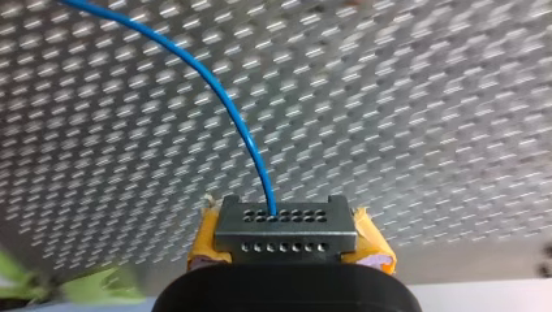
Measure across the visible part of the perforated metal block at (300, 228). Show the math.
Physical span ≈ 4.0 cm
Edge pixels: (216, 228), (354, 228)
Apparent span = 354 - 216 = 138 px
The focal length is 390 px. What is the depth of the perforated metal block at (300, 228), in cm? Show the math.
Depth = focal length * physical span / apparent span = 390 * 4.0 / 138 = 11.3 cm
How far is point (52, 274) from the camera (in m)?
0.444
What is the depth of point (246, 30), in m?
0.235
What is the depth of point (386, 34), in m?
0.228
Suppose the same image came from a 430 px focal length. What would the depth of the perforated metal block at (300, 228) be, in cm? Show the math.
Depth = focal length * physical span / apparent span = 430 * 4.0 / 138 = 12.5 cm
